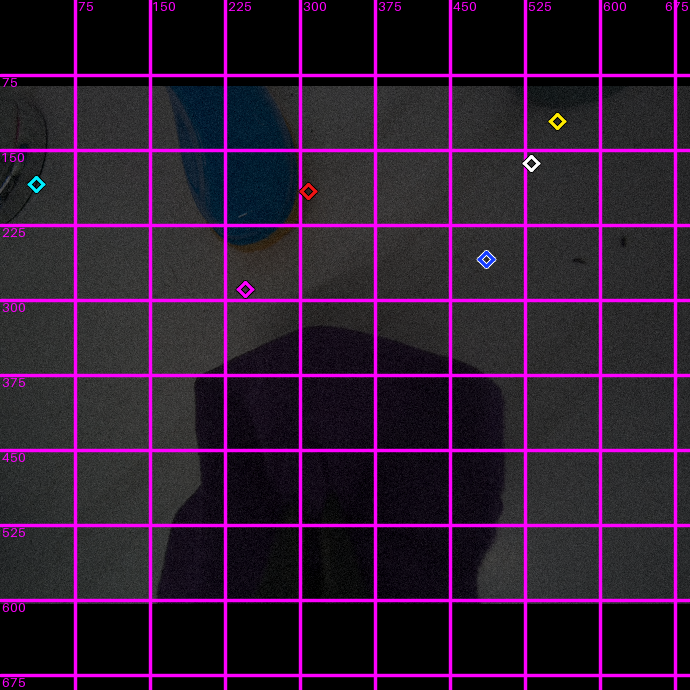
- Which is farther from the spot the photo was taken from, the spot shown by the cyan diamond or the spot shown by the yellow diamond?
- the spot shown by the cyan diamond
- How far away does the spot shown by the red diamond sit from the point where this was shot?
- 21.5 cm
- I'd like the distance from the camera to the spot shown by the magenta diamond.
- 21.7 cm
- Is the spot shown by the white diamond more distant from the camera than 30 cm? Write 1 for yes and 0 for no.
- 0
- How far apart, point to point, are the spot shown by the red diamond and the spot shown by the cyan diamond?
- 33.1 cm
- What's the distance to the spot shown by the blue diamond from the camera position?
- 18.6 cm
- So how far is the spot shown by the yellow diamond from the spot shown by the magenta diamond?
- 22.2 cm
